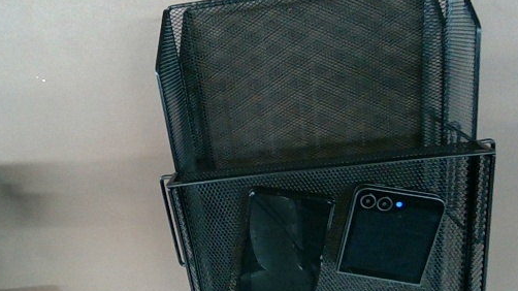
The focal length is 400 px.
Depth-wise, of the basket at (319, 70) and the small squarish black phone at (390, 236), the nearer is the small squarish black phone.
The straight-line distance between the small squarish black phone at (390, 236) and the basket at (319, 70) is 19 cm.
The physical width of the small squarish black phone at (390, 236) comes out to 7 cm.
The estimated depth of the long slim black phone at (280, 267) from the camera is 35 cm.
